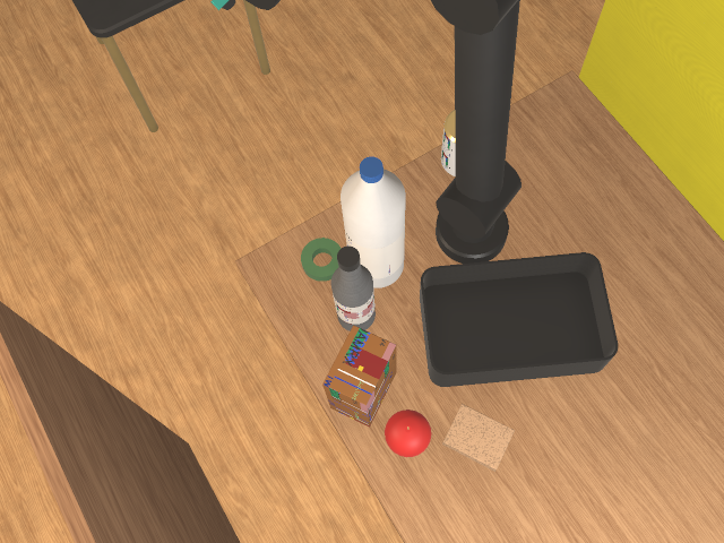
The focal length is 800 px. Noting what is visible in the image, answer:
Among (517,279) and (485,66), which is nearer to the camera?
(485,66)

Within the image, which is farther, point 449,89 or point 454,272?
point 449,89

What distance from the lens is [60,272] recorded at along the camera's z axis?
2217 mm

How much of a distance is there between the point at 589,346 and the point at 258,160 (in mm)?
1345

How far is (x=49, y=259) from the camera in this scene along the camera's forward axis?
2232mm

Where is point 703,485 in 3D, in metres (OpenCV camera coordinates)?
(0.486, 0.305, 1.151)

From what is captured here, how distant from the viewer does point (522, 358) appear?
4.032ft

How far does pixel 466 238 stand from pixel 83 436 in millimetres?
630

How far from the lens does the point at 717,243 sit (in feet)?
4.23

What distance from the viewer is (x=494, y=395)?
1.21m

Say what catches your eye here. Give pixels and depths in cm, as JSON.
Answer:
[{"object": "box", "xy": [477, 437], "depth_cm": 116.8}, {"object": "bottle", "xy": [353, 291], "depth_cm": 111.3}]

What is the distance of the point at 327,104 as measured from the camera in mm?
2389

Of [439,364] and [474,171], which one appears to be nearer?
[474,171]

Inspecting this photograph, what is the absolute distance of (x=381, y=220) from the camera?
106.6 centimetres

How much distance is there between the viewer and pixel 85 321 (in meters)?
2.16

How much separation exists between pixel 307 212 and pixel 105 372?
2.271 feet

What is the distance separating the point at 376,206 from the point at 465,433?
36.7 cm

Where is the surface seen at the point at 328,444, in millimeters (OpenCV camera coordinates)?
(-83, 431, 2009)
